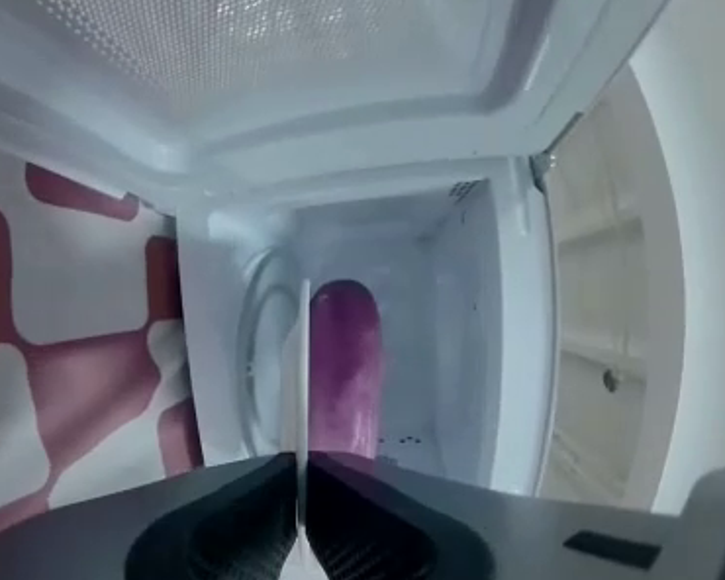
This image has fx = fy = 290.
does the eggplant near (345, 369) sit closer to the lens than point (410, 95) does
no
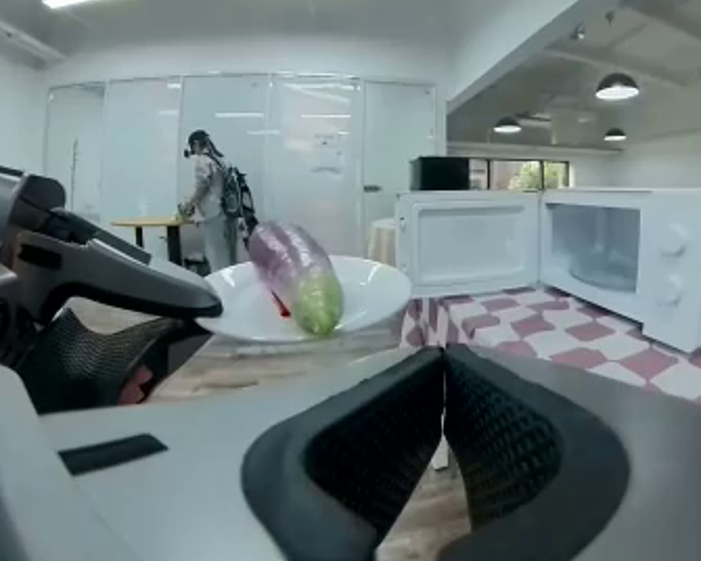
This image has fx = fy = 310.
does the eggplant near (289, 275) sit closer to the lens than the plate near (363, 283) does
yes
